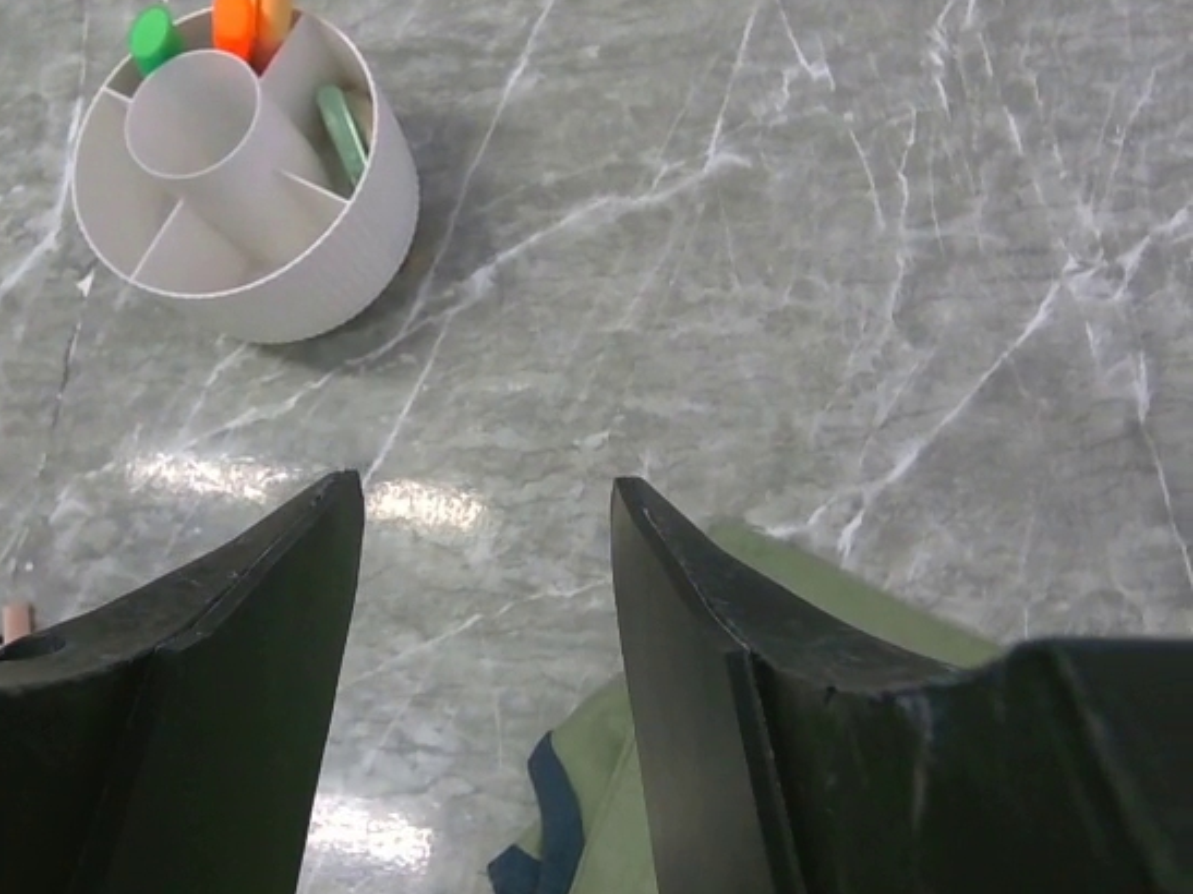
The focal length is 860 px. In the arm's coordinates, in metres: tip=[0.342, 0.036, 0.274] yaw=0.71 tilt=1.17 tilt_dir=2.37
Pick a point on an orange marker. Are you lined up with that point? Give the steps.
Orange marker: at (236, 16)
Where the gripper would land, going straight down: (613, 586)
Error right in the picture ≈ -0.144 m
Error up in the picture ≈ 0.232 m
Picture right, in the arm's axes = (cos(yaw), sin(yaw)) = (cos(0.71), sin(0.71)) = (0.758, 0.652)
Picture up, in the arm's axes = (-sin(yaw), cos(yaw)) = (-0.652, 0.758)
Move = error right * picture right + error up * picture up = -0.144 * (0.758, 0.652) + 0.232 * (-0.652, 0.758) = (-0.260, 0.082) m
Target = tip + move = (0.342, 0.036) + (-0.260, 0.082) = (0.082, 0.118) m
Distance to move = sqrt((-0.260)^2 + 0.082^2) = 0.273 m
Lined up (within 0.02 m)? 0.273 >= 0.02, so no
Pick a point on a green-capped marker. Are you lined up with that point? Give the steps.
Green-capped marker: at (153, 42)
Where the gripper would land, going straight down: (613, 586)
Error right in the picture ≈ -0.179 m
Error up in the picture ≈ 0.220 m
Picture right, in the arm's axes = (cos(yaw), sin(yaw)) = (cos(0.71), sin(0.71)) = (0.758, 0.652)
Picture up, in the arm's axes = (-sin(yaw), cos(yaw)) = (-0.652, 0.758)
Move = error right * picture right + error up * picture up = -0.179 * (0.758, 0.652) + 0.220 * (-0.652, 0.758) = (-0.279, 0.050) m
Target = tip + move = (0.342, 0.036) + (-0.279, 0.050) = (0.063, 0.086) m
Distance to move = sqrt((-0.279)^2 + 0.050^2) = 0.283 m
Lined up (within 0.02 m)? 0.283 >= 0.02, so no
